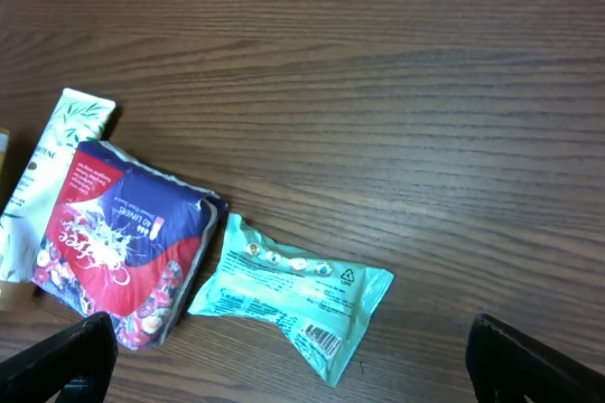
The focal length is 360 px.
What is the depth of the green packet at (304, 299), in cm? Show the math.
Real size ≈ 11.3 cm
Endpoints: (222, 257), (364, 331)
Size in the image = √((364 - 222)² + (331 - 257)²) = 160 px
Depth = focal length · real size / size in the image = 360 · 11.3 / 160 = 25.4 cm
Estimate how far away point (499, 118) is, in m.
0.254
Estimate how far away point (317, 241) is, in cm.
28.2
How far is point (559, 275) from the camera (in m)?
0.233
